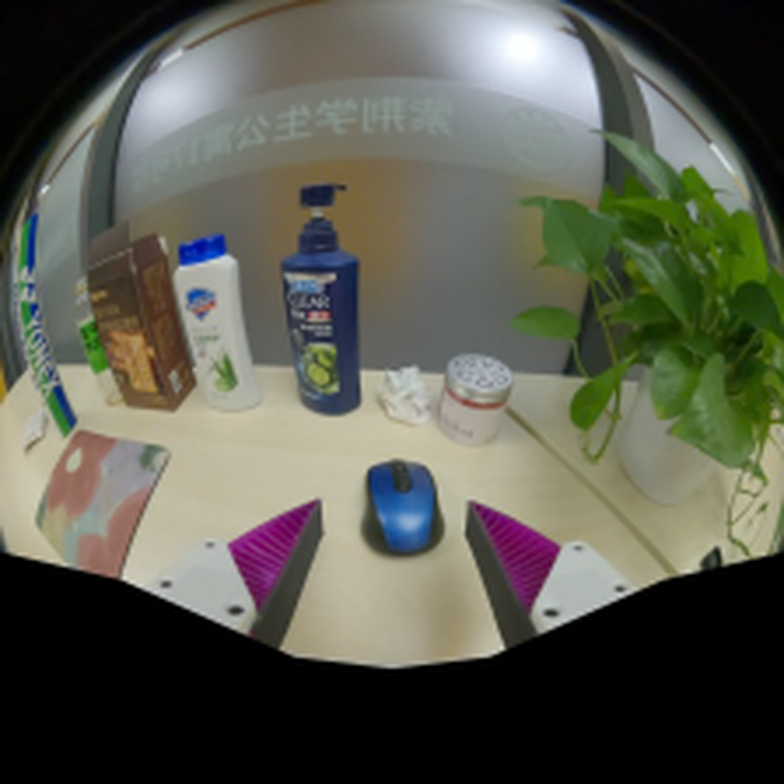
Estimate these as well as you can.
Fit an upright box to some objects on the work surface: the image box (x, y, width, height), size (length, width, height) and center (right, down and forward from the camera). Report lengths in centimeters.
1. blue computer mouse: [364, 458, 80, 98]; [7.4, 5.5, 3.9]; [0.8, 9.2, 22.2] cm

